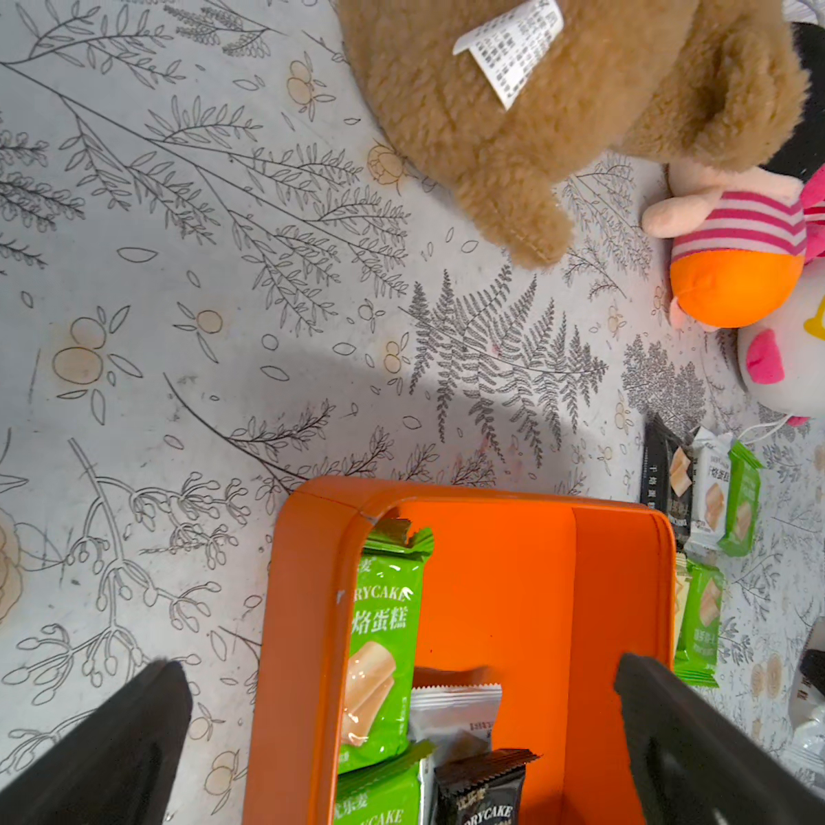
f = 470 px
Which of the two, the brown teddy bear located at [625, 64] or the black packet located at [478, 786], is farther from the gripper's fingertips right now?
The brown teddy bear.
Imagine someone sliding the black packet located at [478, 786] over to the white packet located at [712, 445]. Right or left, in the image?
Right.
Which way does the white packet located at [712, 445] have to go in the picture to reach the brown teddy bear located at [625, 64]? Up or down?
Up.
